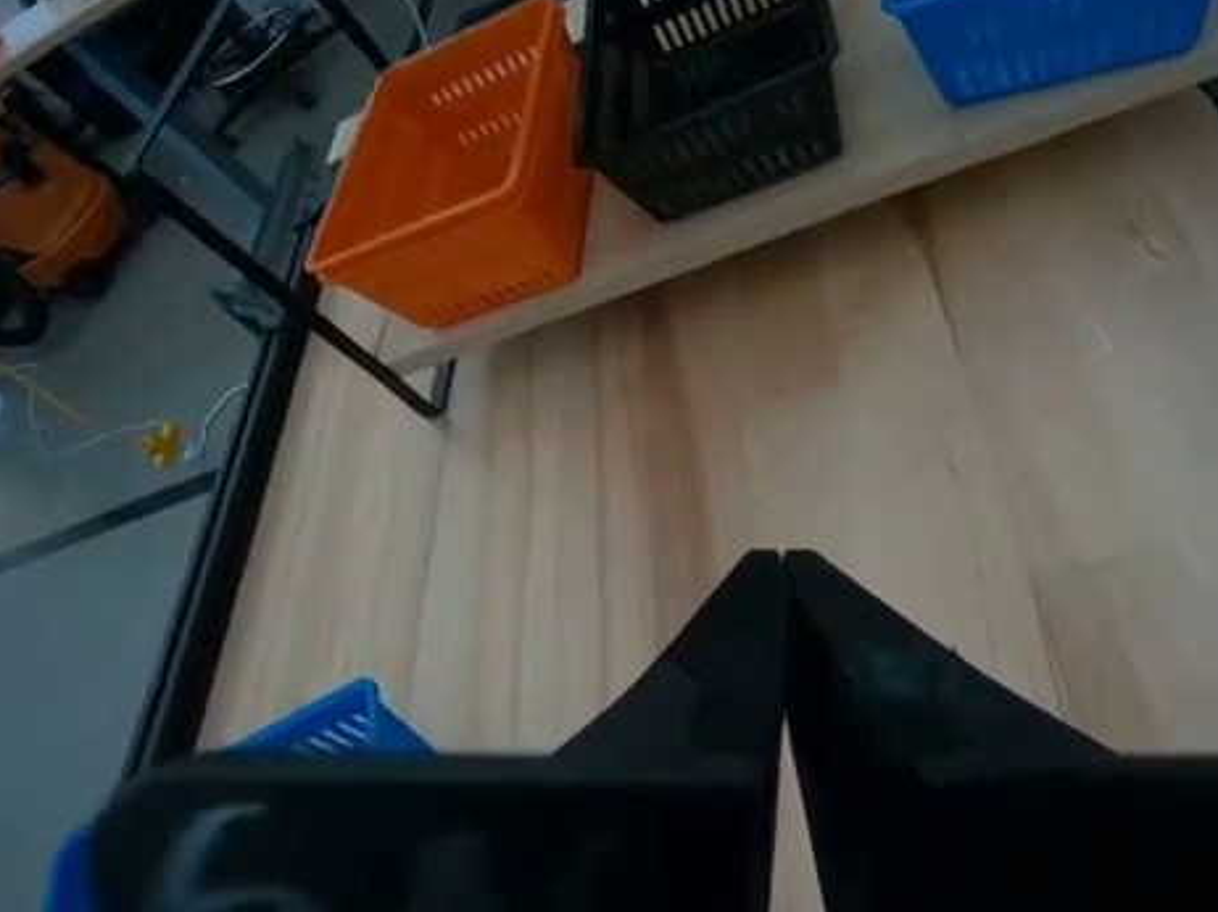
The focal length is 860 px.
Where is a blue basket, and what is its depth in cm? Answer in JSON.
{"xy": [1018, 30], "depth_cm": 30.6}
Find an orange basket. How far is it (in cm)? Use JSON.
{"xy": [452, 230], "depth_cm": 36.2}
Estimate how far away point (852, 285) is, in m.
0.38
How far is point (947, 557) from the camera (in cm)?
29.7
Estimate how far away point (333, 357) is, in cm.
53.7
